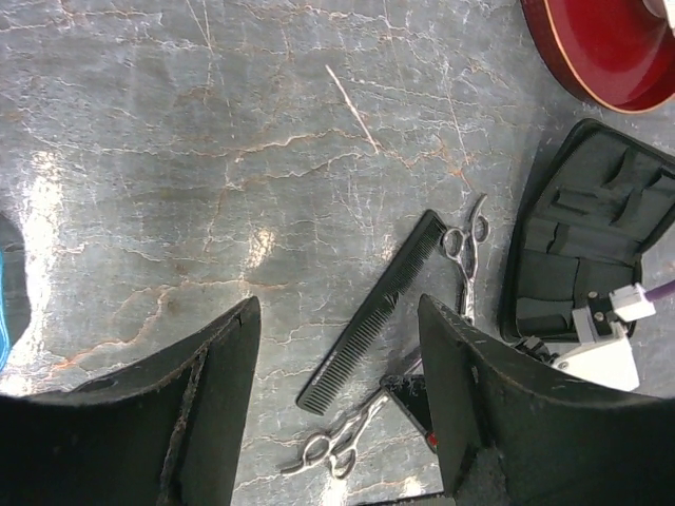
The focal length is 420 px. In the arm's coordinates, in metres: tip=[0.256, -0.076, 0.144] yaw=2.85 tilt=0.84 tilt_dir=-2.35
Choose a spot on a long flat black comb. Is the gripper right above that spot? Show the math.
Long flat black comb: at (369, 317)
Going straight down, the gripper lands at: (244, 254)
Gap right in the image ≈ 0.095 m
Gap up in the image ≈ -0.057 m
Image right, in the arm's axes = (cos(yaw), sin(yaw)) = (cos(2.85), sin(2.85)) = (-0.958, 0.287)
Image up, in the arm's axes = (-sin(yaw), cos(yaw)) = (-0.287, -0.958)
Move = gap right × image right + gap up × image up = 0.095 × (-0.958, 0.287) + (-0.057) × (-0.287, -0.958) = (-0.075, 0.082) m
New position = tip + move = (0.256, -0.076) + (-0.075, 0.082) = (0.181, 0.006) m
Distance to move = √((-0.075)² + 0.082²) = 0.111 m
Lined up (within 0.02 m)? 0.111 ≥ 0.02, so no
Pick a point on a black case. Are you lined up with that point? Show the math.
Black case: at (591, 254)
Going straight down, the gripper lands at: (244, 254)
Gap right in the image ≈ 0.366 m
Gap up in the image ≈ -0.028 m
Image right, in the arm's axes = (cos(yaw), sin(yaw)) = (cos(2.85), sin(2.85)) = (-0.958, 0.287)
Image up, in the arm's axes = (-sin(yaw), cos(yaw)) = (-0.287, -0.958)
Move = gap right × image right + gap up × image up = 0.366 × (-0.958, 0.287) + (-0.028) × (-0.287, -0.958) = (-0.343, 0.132) m
New position = tip + move = (0.256, -0.076) + (-0.343, 0.132) = (-0.087, 0.056) m
Distance to move = √((-0.343)² + 0.132²) = 0.368 m
Lined up (within 0.02 m)? 0.368 ≥ 0.02, so no
